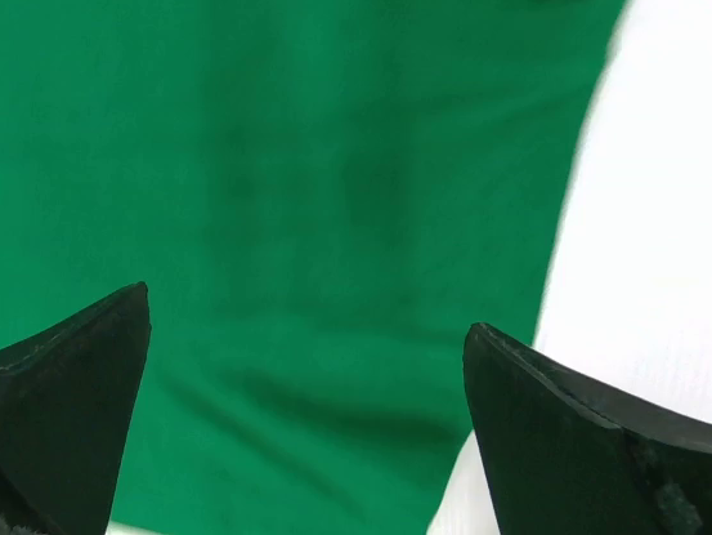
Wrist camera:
measured depth of pixel (99, 43) (mm) = 217
sensor-to-pixel (220, 228) distance (mm) = 235
pixel (455, 494) camera distance (mm) = 268
